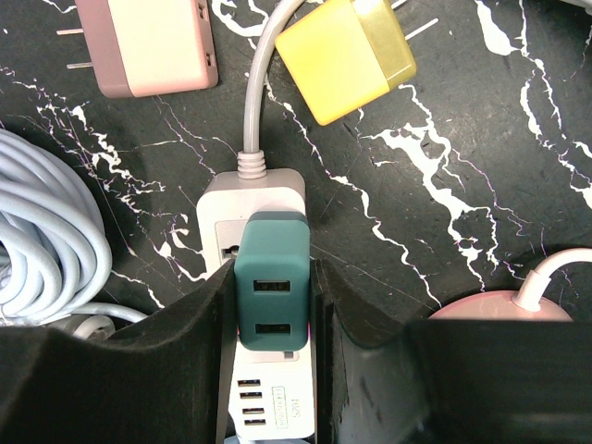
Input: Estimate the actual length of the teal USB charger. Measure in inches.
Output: 2.2 in.
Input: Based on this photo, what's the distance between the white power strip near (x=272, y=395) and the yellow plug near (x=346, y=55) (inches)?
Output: 7.0 in.
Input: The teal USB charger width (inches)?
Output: 1.0 in.
